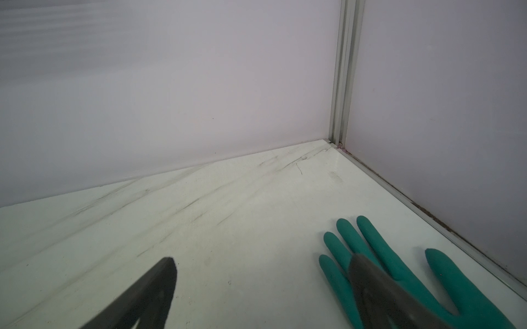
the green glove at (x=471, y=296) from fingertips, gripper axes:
right 0.177m, down 0.077m and forward 0.030m
